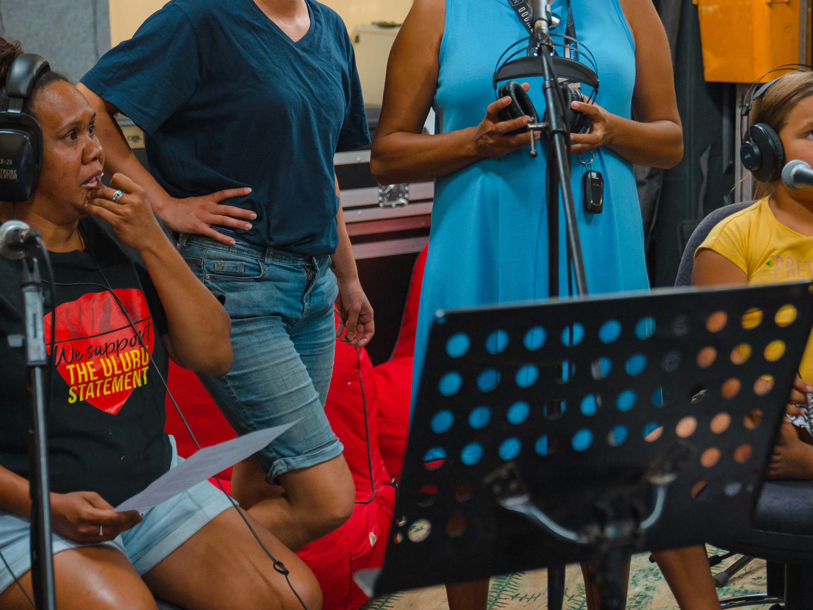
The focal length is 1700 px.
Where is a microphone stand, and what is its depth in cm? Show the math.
Position in the image: (557, 169)
Edge pixels: (548, 13), (577, 294)
Size in pixels = √((577 - 548)² + (294 - 13)²) = 282 px
True size ≈ 39.3 cm
Depth = focal length × true size / size in pixels = 1700 × 39.3 / 282 = 236.9 cm
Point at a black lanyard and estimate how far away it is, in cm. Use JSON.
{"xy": [521, 1], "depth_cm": 276.8}
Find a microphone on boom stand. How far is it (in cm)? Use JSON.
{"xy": [812, 179], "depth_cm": 242.3}
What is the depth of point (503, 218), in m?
2.731
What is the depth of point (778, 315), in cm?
208.8
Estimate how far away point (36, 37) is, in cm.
516.4
